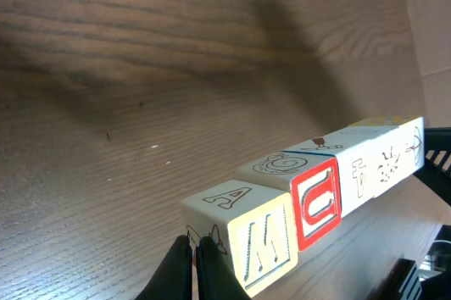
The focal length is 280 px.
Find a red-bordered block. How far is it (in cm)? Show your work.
Pixel: (315, 191)
Endpoints: (312, 167), (322, 236)
Apparent size = √((322 - 312)² + (236 - 167)²) = 70 px
Physical size ≈ 2.8 cm
Depth = focal length × physical size / apparent size = 280 × 2.8 / 70 = 11.2 cm
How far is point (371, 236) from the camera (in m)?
0.462
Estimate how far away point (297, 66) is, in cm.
37.1
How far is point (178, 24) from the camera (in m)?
0.255
